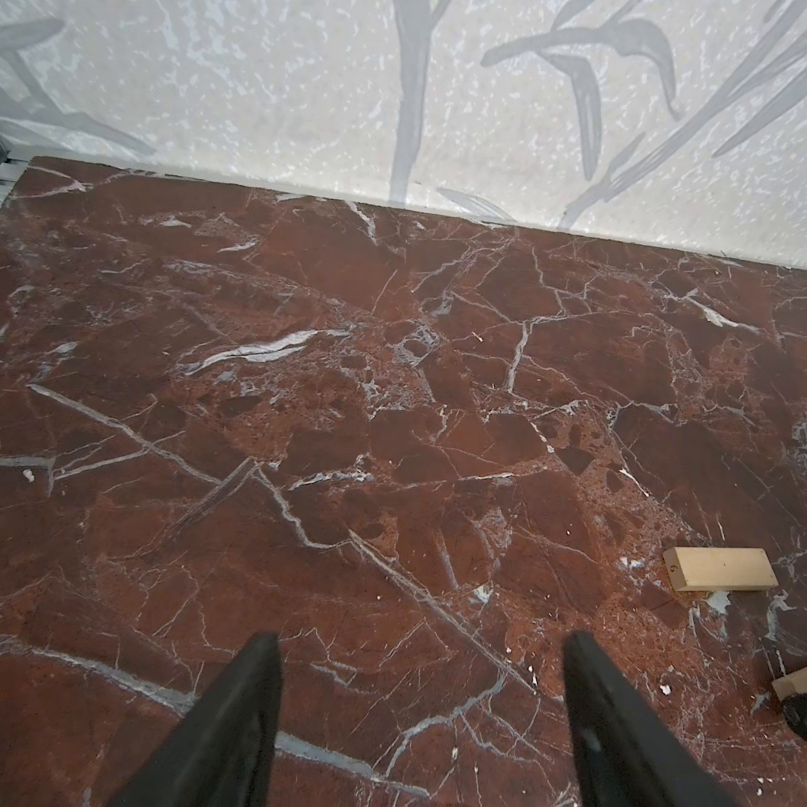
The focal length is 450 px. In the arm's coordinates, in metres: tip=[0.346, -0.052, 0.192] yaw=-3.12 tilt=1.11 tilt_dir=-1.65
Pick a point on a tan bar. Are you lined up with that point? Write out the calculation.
Tan bar: at (721, 569)
Spot straight below the gripper: (356, 721)
Offset right in the picture ≈ 0.243 m
Offset up in the picture ≈ 0.081 m
Picture right, in the arm's axes = (cos(yaw), sin(yaw)) = (cos(-3.12), sin(-3.12)) = (-1.000, -0.022)
Picture up, in the arm's axes = (-sin(yaw), cos(yaw)) = (0.022, -1.000)
Move = offset right × picture right + offset up × picture up = 0.243 × (-1.000, -0.022) + 0.081 × (0.022, -1.000) = (-0.241, -0.086) m
Goal = tip + move = (0.346, -0.052) + (-0.241, -0.086) = (0.105, -0.138) m
Length of the move = √((-0.241)² + (-0.086)²) = 0.256 m
Lined up (within 0.02 m)? 0.256 ≥ 0.02, so no
